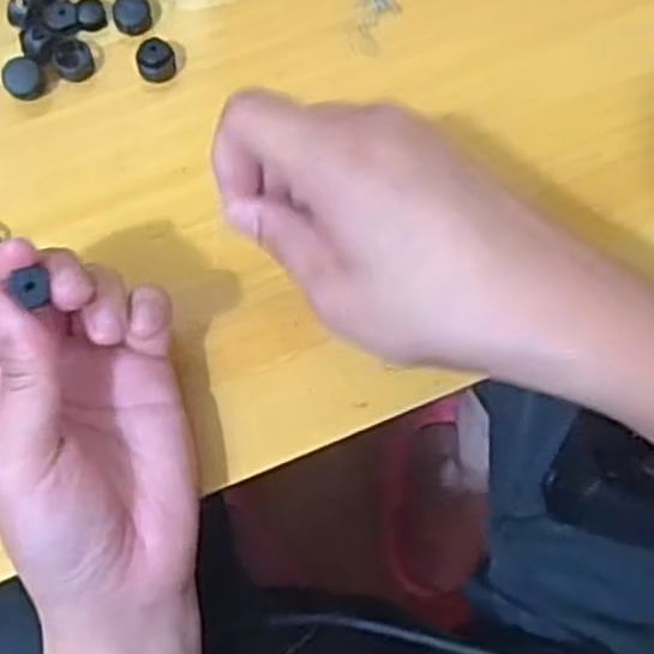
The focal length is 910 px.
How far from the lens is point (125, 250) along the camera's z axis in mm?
374

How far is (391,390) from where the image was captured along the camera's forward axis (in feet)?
1.203

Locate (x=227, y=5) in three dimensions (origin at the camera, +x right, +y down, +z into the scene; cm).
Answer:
(-4.5, -14.6, 40.5)

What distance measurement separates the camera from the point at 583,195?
39.4 centimetres

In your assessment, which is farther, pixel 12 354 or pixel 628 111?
pixel 628 111

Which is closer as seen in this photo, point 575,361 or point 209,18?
point 575,361

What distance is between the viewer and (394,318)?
0.287 meters

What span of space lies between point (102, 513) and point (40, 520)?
2.0 centimetres

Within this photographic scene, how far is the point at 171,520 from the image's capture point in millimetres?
320

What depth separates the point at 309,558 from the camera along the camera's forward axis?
0.829m

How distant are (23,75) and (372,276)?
194 millimetres

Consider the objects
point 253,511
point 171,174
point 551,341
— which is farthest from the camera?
point 253,511

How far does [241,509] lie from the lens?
0.824 m

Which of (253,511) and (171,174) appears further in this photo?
(253,511)

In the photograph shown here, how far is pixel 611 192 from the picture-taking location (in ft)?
1.297

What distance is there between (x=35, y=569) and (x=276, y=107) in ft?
0.560

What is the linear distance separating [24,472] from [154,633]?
0.074m

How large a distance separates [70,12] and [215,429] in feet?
0.632

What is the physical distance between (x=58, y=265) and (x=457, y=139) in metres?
0.188

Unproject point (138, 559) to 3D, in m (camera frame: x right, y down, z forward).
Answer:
(-0.064, 0.079, 0.311)

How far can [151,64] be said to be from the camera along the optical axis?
0.383m

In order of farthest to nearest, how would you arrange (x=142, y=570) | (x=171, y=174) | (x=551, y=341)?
(x=171, y=174)
(x=142, y=570)
(x=551, y=341)

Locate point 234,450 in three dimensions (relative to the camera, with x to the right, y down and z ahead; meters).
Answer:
(-0.037, 0.048, 0.360)
